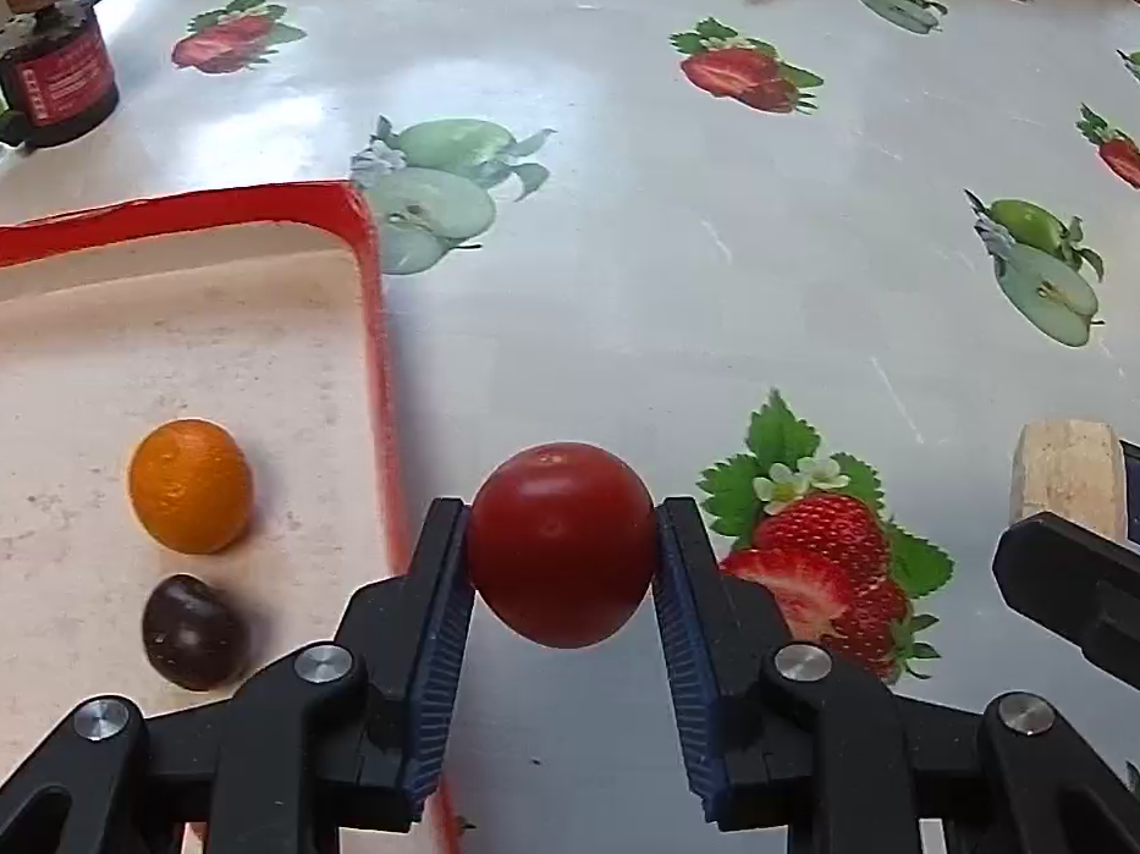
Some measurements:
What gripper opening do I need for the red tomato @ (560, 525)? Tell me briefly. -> Around 2.9cm across.
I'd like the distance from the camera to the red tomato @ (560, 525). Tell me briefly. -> Maybe 10.6cm.
